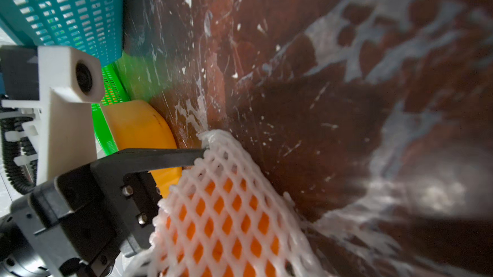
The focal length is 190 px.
1. Is the target, the teal basket at x=72, y=15, left or right of where the fingers are?
Left.
2. Forward gap along the gripper's pointing direction between gripper tips and the teal basket at x=72, y=15?
159 mm.
3. Using the camera on my hand, how far up or down is the teal basket at x=72, y=15 from where I point?
118 mm up.
